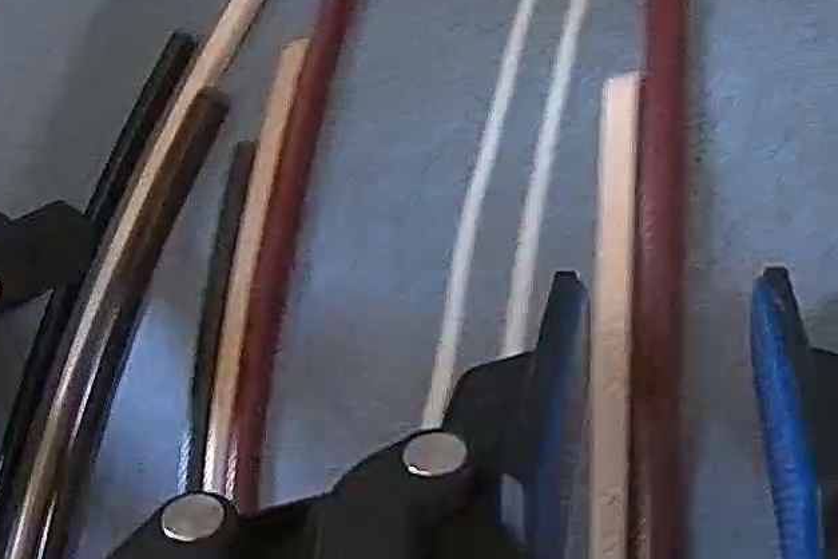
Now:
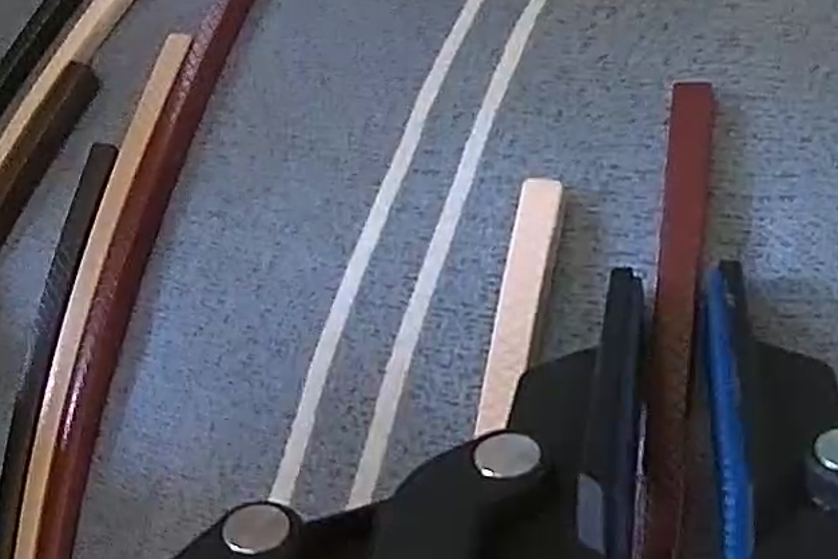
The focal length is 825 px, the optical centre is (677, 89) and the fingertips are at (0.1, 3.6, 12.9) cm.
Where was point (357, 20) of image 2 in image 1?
[443, 3]
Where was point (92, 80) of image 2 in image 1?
[220, 106]
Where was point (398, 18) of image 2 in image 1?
out of view
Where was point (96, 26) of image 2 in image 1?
[218, 56]
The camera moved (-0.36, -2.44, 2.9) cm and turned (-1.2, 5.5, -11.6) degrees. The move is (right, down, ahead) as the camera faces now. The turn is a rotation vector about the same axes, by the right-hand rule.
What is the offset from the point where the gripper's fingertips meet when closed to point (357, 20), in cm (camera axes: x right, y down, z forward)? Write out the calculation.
Same point in image 1: (443, 3)
Lens distortion: noticeable, but triangulation still works here
Corrected for the turn = (443, 3) rotated by (1.2, -5.5, 11.6) degrees = (379, -73)
Disparity in y = -73 - 20 = -93 px
Pixels from centre = -73 - 89 = -162 px
Depth = (focal length · move down - pixels from centre · move ahead) / disparity = (825 · (-2.44) - (-162) · 2.9) / (-93) = (-2013 - (-469.8)) / (-93) = -1543.2 / (-93) = 16.6 cm
Right of the camera ≈ -6.8 cm
Down from the camera ≈ -1.5 cm
Offset = (right, down, depth) - fingertips = (-6.8, -1.5, 16.6) - (0.1, 3.6, 12.9) = (-6.9, -5.1, 3.7) cm
Is that point where the fingertips would close? no
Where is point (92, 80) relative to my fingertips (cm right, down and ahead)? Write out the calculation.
Same point in image 1: (220, 106)
Lens distortion: too large to triangulate
Depth ≈ 15.5 cm
Right of the camera ≈ -13.4 cm
Down from the camera ≈ -0.2 cm
Offset = (right, down, depth) - fingertips = (-13.4, -0.2, 15.5) - (0.1, 3.6, 12.9) = (-13.5, -3.8, 2.6) cm
Is that point where the fingertips would close? no
